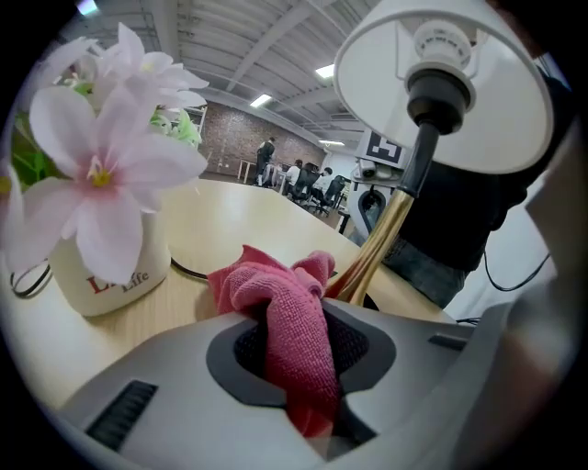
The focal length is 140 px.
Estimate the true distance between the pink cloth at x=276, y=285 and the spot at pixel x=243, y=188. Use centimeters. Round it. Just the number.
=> 66
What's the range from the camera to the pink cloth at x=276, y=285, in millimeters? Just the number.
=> 81
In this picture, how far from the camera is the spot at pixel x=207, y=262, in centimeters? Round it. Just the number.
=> 17
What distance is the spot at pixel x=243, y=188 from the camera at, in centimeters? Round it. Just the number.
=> 64
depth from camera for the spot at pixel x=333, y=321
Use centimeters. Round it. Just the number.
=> 7
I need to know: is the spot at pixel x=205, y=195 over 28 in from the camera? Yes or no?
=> no
